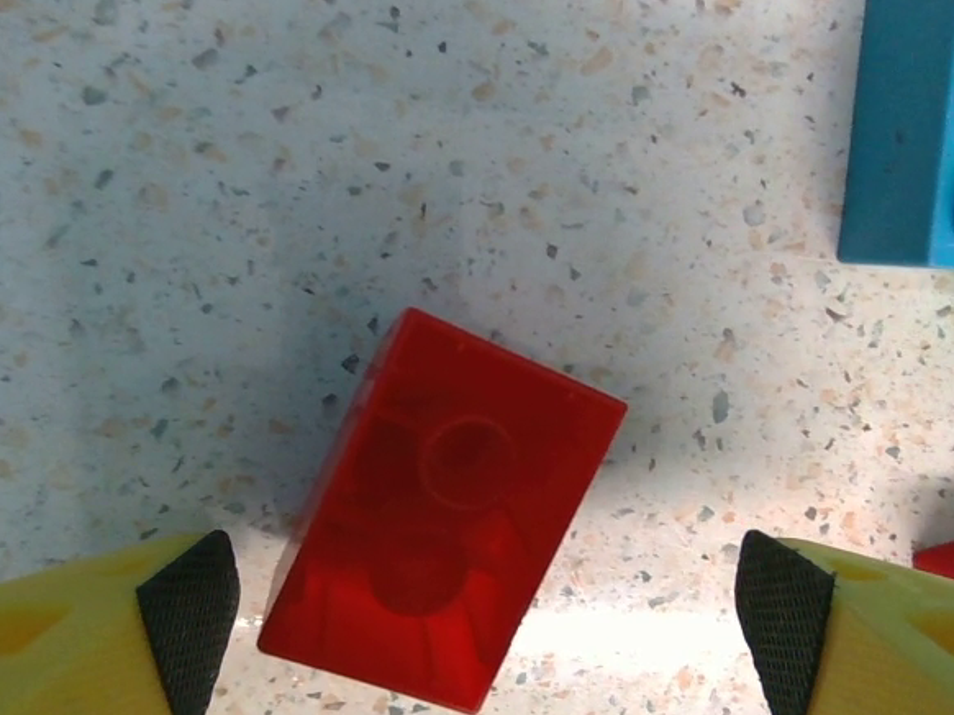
The blue brick @ (930, 105), relative to the gripper: left side or right side?
Answer:
Right
Would the gripper still be short of the blue brick @ (930, 105) after advancing 2 centimetres in the direction it points? (Y/N)
Answer:
Y
How far do you have to raise or lower the gripper, in its own frame, to point straight at the blue brick @ (930, 105) (cm)? Don't use digits.
Answer:
Six centimetres up
From where this photo was taken, how far away is the translucent red lego @ (443, 509) (cm)? Don't use digits.
Answer:
Eight centimetres
